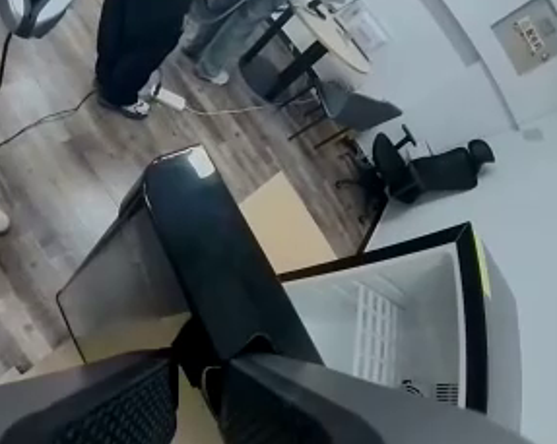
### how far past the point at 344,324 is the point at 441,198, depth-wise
1.74 metres, approximately.

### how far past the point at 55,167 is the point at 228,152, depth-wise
0.78 metres, approximately.

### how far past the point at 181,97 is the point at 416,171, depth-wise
0.61 metres, approximately.

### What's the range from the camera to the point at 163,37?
Roughly 1.03 metres.

